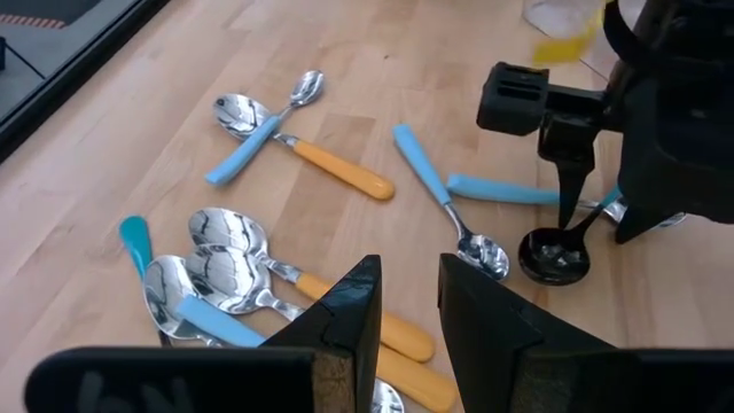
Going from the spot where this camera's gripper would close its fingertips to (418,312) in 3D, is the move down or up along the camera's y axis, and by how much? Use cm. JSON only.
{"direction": "down", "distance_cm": 4.7}

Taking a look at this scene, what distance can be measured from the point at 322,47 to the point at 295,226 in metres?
0.23

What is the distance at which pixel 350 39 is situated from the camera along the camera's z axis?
1.378 feet

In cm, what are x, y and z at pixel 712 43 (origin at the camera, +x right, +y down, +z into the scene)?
(14.0, -6.8, 15.0)

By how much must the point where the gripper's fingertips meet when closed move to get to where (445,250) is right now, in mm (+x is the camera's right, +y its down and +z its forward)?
(43, 10, 153)

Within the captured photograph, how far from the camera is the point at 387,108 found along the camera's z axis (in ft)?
1.15

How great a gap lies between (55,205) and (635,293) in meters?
0.46

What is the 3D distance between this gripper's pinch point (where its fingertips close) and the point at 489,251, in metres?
0.15

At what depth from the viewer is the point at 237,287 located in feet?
0.80

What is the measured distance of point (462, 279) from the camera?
3.35 inches

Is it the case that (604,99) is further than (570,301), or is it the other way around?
(570,301)

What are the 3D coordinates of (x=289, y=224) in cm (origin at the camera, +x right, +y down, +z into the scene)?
(-6.2, 1.1, 28.8)

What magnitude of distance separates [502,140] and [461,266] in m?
0.25

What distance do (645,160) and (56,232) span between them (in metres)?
0.41

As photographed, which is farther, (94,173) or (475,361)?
(94,173)

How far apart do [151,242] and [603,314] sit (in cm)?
32.5

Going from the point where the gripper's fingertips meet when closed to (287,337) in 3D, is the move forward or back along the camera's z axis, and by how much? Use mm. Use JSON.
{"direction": "back", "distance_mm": 49}

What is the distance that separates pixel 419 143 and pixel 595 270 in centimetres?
15.9

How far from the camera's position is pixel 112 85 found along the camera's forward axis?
1.367ft

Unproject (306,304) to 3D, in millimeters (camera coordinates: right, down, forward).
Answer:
(-42, 63, 249)

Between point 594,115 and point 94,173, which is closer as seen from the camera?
point 594,115

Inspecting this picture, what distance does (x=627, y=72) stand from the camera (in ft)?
0.58

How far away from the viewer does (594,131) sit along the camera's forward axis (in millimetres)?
199

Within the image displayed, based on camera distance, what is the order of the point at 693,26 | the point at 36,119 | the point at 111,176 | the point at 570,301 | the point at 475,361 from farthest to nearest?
1. the point at 36,119
2. the point at 111,176
3. the point at 570,301
4. the point at 693,26
5. the point at 475,361

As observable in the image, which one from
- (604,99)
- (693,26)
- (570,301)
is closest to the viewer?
(693,26)

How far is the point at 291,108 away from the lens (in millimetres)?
363

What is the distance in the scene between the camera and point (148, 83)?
411 mm
